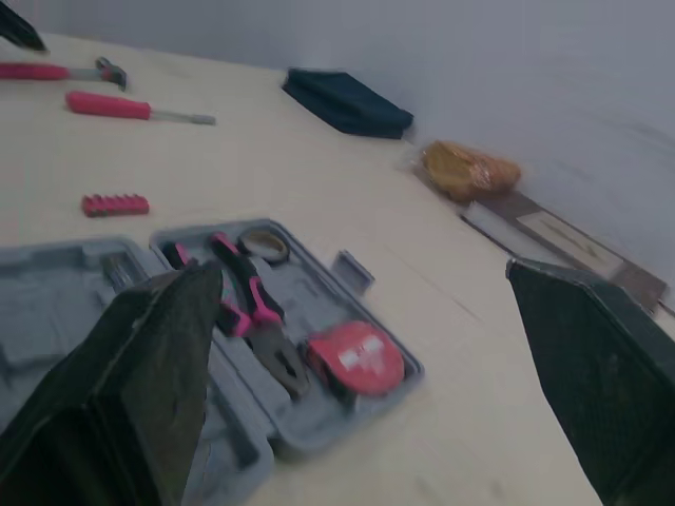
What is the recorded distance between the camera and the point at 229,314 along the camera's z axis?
0.880 feet

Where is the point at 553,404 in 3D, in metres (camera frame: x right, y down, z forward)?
(0.042, 0.030, 0.081)

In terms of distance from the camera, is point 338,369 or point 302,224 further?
point 302,224

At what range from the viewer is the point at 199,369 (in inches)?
3.29

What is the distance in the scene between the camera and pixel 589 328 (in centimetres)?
6.9

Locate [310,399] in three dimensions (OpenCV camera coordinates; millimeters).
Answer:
(-16, 89, 249)

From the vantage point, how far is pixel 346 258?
33.7cm

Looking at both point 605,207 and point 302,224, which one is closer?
point 302,224

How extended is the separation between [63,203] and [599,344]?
37.2 centimetres

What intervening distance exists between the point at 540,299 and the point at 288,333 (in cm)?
21.6

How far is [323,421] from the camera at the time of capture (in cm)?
24.1

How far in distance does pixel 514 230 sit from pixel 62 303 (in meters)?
0.517

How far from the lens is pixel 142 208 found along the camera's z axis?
350 mm

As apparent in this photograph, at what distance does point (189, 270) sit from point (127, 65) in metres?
0.678

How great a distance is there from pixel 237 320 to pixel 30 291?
0.120 metres

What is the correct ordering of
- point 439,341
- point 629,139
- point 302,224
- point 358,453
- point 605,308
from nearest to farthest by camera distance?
point 605,308
point 358,453
point 439,341
point 302,224
point 629,139

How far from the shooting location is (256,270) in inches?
12.47

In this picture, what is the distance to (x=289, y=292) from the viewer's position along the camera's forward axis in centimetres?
31.6

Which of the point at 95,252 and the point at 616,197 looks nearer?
the point at 95,252

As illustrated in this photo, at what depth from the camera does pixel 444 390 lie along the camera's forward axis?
31.0 centimetres

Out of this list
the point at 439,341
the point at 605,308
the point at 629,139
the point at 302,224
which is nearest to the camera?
the point at 605,308

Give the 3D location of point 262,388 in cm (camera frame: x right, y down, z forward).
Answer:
(-4.3, 7.8, 23.5)

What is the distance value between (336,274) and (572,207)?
53.3 cm
